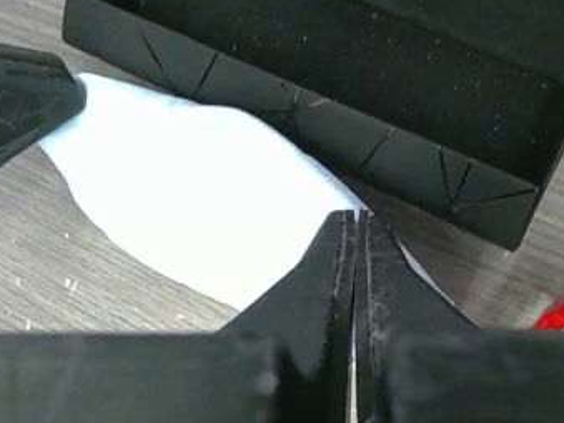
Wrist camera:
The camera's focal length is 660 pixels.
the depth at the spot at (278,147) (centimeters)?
17.4
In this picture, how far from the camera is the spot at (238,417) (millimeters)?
36
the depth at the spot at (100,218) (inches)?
8.3
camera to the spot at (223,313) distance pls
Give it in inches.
8.8
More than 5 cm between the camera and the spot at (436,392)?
No.
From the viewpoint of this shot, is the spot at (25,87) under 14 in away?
Yes.
